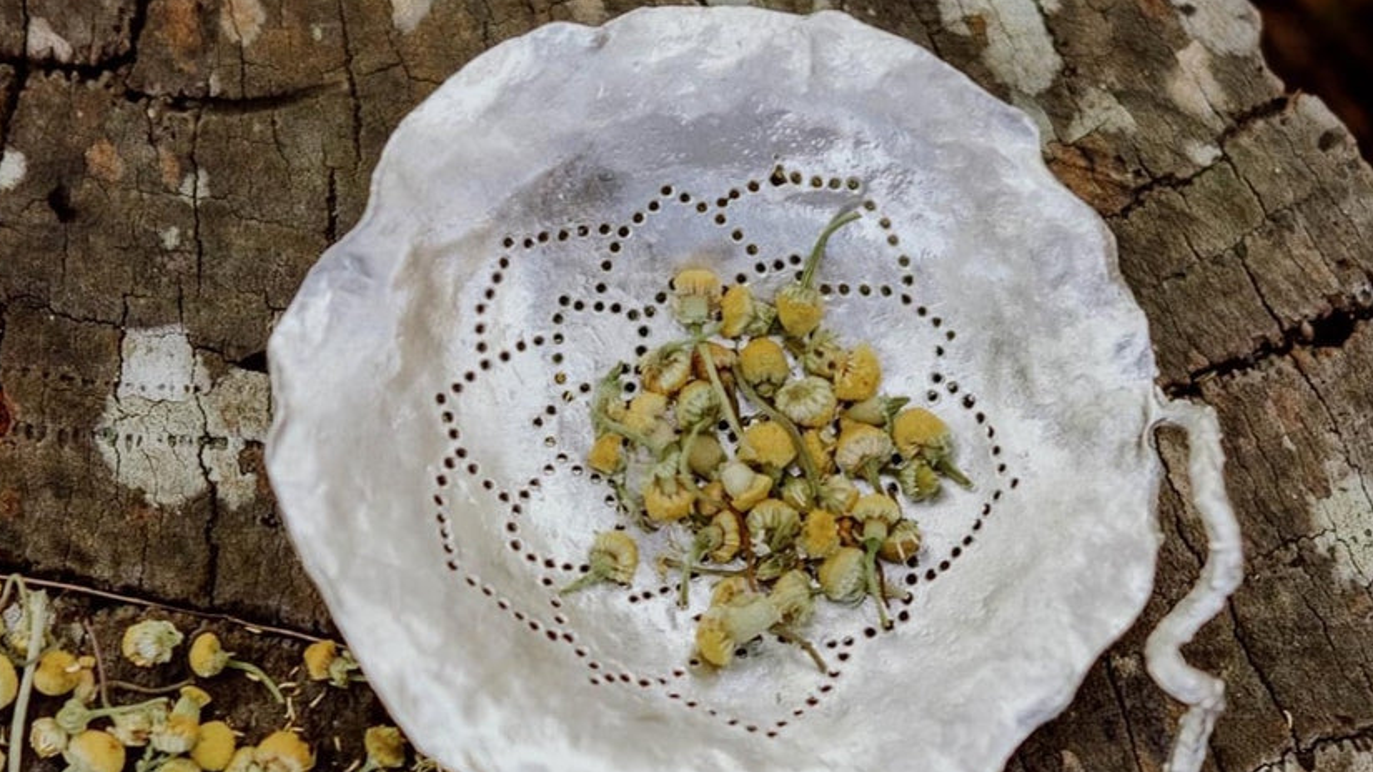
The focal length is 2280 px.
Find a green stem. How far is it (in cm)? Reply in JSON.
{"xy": [20, 709], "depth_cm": 20.6}
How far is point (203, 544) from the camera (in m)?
0.214
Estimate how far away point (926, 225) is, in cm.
22.4
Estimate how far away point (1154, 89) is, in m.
0.233
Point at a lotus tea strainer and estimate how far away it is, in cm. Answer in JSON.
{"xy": [581, 293], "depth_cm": 22.8}
